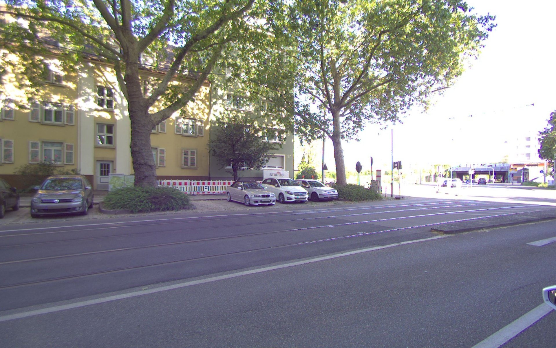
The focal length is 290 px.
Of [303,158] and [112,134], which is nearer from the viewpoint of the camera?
[112,134]

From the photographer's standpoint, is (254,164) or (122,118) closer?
(122,118)

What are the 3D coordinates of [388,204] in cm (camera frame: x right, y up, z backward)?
(576, -143, -1521)

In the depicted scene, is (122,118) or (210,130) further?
(210,130)

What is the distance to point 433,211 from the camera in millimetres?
11850

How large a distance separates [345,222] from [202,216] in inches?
194

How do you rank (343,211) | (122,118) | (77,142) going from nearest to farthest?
(343,211)
(77,142)
(122,118)

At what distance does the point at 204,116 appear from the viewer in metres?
27.8

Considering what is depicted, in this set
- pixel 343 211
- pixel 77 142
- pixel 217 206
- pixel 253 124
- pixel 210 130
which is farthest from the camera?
pixel 253 124

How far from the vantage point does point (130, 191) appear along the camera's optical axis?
13.3 meters

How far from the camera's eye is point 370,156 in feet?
71.9

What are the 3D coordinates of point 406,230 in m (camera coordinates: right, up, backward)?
(3.36, -1.40, -7.59)

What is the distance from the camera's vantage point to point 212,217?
32.3ft

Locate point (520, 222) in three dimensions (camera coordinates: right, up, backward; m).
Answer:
(7.84, -1.45, -9.29)

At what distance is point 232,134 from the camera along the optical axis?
27.5 m

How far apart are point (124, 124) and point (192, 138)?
580 centimetres

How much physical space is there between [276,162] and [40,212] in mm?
23416

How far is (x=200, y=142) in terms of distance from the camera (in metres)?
27.6

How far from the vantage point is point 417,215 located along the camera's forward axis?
10.6 metres

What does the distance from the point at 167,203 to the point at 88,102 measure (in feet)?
49.7

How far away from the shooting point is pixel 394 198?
19684 millimetres

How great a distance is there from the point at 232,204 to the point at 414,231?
32.9 feet

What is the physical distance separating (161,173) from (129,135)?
12.3 metres
